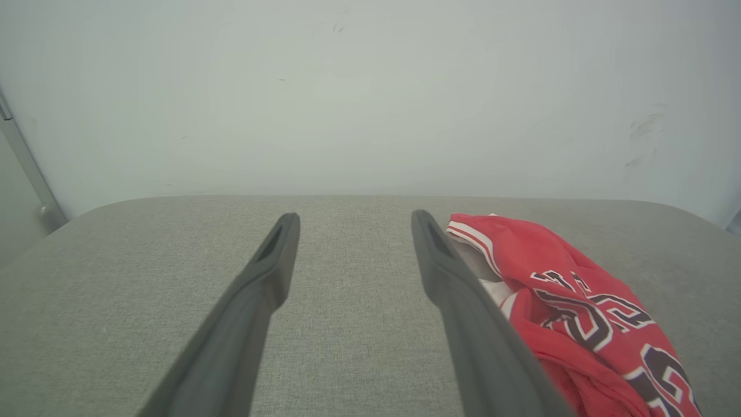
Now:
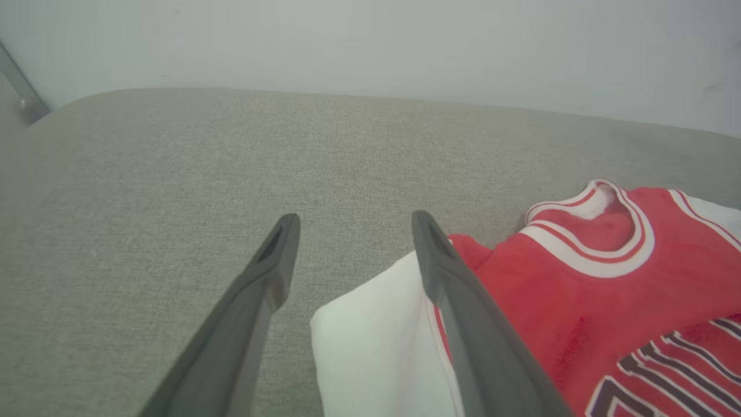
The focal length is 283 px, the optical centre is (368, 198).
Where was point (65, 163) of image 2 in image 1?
[85, 261]
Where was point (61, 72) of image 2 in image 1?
[81, 183]
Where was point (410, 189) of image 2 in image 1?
[353, 269]
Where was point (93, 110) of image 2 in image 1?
[110, 218]
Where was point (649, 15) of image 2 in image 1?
[557, 115]
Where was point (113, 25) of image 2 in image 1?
[131, 148]
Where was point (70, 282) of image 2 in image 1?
[84, 352]
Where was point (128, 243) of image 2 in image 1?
[131, 322]
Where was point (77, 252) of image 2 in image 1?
[91, 330]
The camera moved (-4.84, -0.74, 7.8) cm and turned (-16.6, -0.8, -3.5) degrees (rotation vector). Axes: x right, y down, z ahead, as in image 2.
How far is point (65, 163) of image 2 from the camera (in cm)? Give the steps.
In image 1: (85, 261)
Lens distortion: too large to triangulate
Depth ≈ 23.7 cm
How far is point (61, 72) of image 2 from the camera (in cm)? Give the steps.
In image 1: (81, 183)
Lens distortion: too large to triangulate
Depth ≈ 49.8 cm
